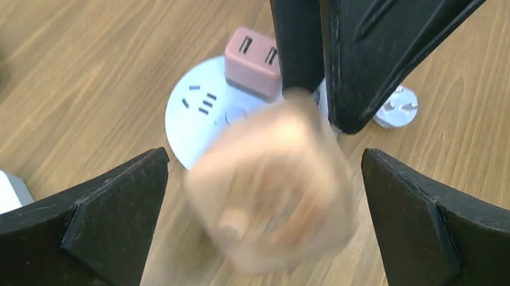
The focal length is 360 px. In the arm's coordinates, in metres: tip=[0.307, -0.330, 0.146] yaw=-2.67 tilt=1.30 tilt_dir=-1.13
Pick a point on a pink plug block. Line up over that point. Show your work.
Pink plug block: pixel (253, 68)
Spot straight below the gripper: (264, 155)
Gap right in the picture: about -0.004 m
Gap up in the picture: about 0.074 m
Picture right, in the arm's axes = (cos(yaw), sin(yaw)) = (cos(-2.67), sin(-2.67)) = (-0.891, -0.454)
Picture up, in the arm's axes = (-sin(yaw), cos(yaw)) = (0.454, -0.891)
Move = gap right * picture right + gap up * picture up = -0.004 * (-0.891, -0.454) + 0.074 * (0.454, -0.891) = (0.037, -0.064) m
New position = tip + move = (0.307, -0.330) + (0.037, -0.064) = (0.344, -0.394) m
Distance to move = sqrt(0.037^2 + (-0.064)^2) = 0.074 m
Lined up before moving (within 0.02 m)? 0.074 >= 0.02, so no
